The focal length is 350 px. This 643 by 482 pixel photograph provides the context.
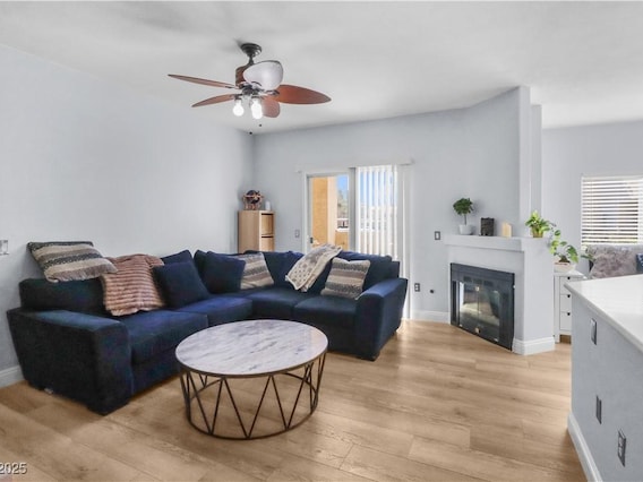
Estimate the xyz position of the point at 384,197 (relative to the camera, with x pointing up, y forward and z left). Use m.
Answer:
(0.59, 4.80, -0.86)

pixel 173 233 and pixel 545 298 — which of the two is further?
pixel 173 233

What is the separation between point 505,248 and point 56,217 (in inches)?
167

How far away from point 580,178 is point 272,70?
4769 millimetres

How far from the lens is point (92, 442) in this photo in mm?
2066

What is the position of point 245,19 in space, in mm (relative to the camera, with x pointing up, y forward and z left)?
(1475, 2353, 509)

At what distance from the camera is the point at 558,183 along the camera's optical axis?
5002 millimetres

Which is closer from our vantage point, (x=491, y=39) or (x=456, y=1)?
(x=456, y=1)

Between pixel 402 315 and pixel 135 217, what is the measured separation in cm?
325

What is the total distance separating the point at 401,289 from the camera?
3.83 meters

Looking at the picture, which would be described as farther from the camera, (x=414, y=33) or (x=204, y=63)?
(x=204, y=63)

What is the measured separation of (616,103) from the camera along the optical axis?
13.1 ft

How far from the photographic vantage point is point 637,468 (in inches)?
48.7

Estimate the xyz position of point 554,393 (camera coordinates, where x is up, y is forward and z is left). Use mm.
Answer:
(-1148, 2639, -1755)

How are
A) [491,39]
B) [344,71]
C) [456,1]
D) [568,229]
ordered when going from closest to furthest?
[456,1] < [491,39] < [344,71] < [568,229]

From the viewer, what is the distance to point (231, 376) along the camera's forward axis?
1.91 metres

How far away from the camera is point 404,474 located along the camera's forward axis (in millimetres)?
1785

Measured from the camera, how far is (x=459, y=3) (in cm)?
217

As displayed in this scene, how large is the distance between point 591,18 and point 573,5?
0.27 meters

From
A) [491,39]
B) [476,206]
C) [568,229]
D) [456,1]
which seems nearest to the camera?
[456,1]

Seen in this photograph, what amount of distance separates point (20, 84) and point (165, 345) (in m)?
2.40

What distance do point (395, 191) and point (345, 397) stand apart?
291 centimetres

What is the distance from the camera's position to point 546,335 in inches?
140
